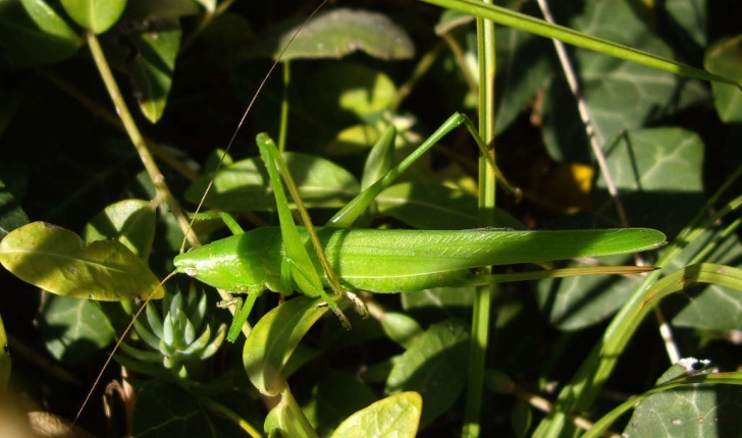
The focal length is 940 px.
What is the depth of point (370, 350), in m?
0.115
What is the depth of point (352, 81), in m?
0.125
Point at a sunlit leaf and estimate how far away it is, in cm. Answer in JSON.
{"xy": [277, 341], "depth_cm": 9.1}
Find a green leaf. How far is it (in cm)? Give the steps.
Pixel: (259, 190)
Edges: (186, 193), (357, 180)
Span in the image = sqrt((357 - 186)**2 + (193 - 180)**2) = 171 px
Physical span ~ 1.9 cm
Depth = focal length * physical span / span in the image = 940 * 1.9 / 171 = 10.4 cm
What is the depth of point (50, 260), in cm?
9.1
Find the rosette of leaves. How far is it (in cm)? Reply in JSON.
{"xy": [174, 338], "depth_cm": 9.2}
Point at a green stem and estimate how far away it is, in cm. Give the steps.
Pixel: (137, 138)
Edges: (86, 34), (194, 245)
Span in the image = sqrt((194 - 86)**2 + (245 - 34)**2) = 237 px
Physical span ~ 2.6 cm
Depth = focal length * physical span / span in the image = 940 * 2.6 / 237 = 10.3 cm
